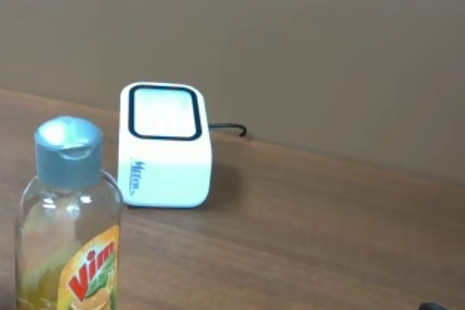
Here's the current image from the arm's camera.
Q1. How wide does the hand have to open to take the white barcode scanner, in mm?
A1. 86 millimeters.

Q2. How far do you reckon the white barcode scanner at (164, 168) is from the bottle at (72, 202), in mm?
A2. 229 millimeters.

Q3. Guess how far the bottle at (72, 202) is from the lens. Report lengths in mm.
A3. 227 millimeters.

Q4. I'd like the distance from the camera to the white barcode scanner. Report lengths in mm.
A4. 454 millimeters.

